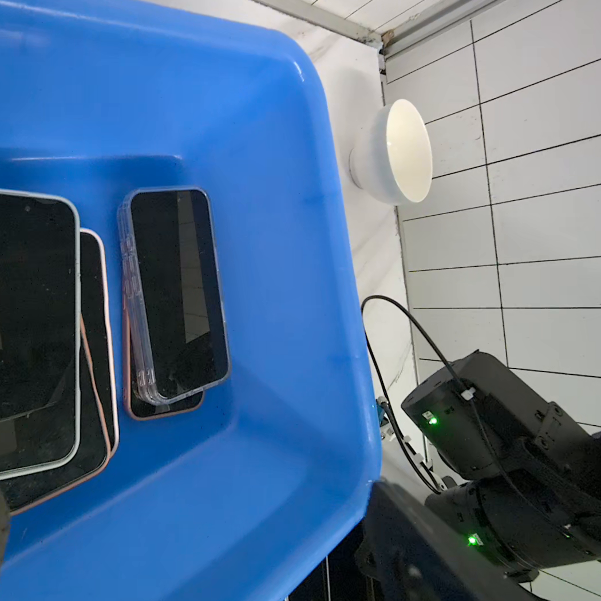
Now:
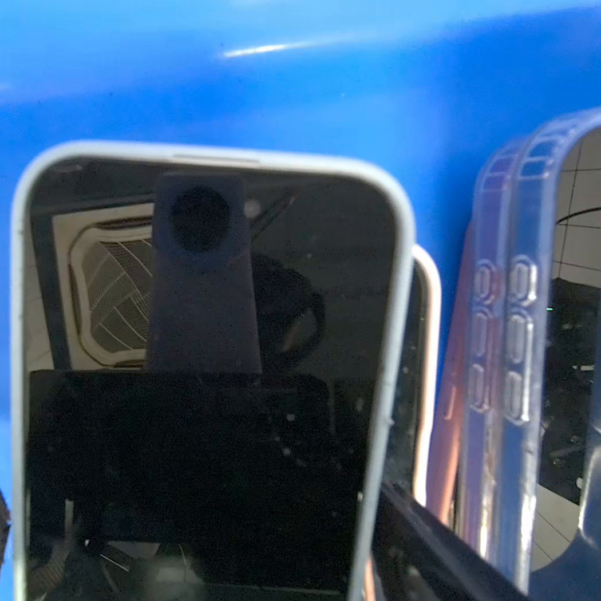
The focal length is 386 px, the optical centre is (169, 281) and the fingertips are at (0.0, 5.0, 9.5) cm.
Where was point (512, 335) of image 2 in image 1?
[131, 264]
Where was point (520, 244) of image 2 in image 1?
[126, 230]
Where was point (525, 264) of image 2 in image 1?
[129, 237]
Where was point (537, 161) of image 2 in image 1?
[126, 203]
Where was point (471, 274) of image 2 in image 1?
[119, 246]
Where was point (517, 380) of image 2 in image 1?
[135, 280]
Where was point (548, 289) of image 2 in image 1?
[135, 245]
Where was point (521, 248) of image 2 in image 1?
[126, 232]
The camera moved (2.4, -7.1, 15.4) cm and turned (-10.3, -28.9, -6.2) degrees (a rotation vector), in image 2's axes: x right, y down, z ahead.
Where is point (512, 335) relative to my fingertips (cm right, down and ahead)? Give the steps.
Match in image 1: (131, 264)
Lens distortion: small
With the camera's turn undone = (131, 264) rotated by (10.3, 28.9, 6.2) degrees = (344, 194)
Shift in x = 344 - 512 = -168 px
Pixels from centre = 344 - 169 = 175 px
Depth = (focal length × move right - pixels from centre × move ahead) / shift = (386 × 2.4 - 175 × 15.4) / (-168) = (926.4 - 2695) / (-168) = -1768.6 / (-168) = 10.5 cm
Right of the camera = (x - centre x) × depth / focal length = (512 - 169) × 10.5 / 386 = 9.3 cm
Down from the camera = (y - centre y) × depth / focal length = (335 - 281) × 10.5 / 386 = 1.5 cm
Offset = (right, down, depth) - fingertips = (9.3, 1.5, 10.5) - (0.0, 5.0, 9.5) = (9.3, -3.5, 1.0) cm
Between the fingers? no
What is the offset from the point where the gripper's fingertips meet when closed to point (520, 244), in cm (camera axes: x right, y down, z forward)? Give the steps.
Match in image 1: (126, 230)
Lens distortion: small
With the camera's turn undone = (126, 230) rotated by (10.3, 28.9, 6.2) degrees = (343, 155)
Shift in x = 343 - 520 = -177 px
Pixels from centre = 343 - 169 = 174 px
Depth = (focal length × move right - pixels from centre × move ahead) / shift = (386 × 2.4 - 174 × 15.4) / (-177) = (926.4 - 2679.6) / (-177) = -1753.2 / (-177) = 9.9 cm
Right of the camera = (x - centre x) × depth / focal length = (520 - 169) × 9.9 / 386 = 9.0 cm
Down from the camera = (y - centre y) × depth / focal length = (244 - 281) × 9.9 / 386 = -0.9 cm
Offset = (right, down, depth) - fingertips = (9.0, -0.9, 9.9) - (0.0, 5.0, 9.5) = (9.0, -5.9, 0.4) cm
Between the fingers? no
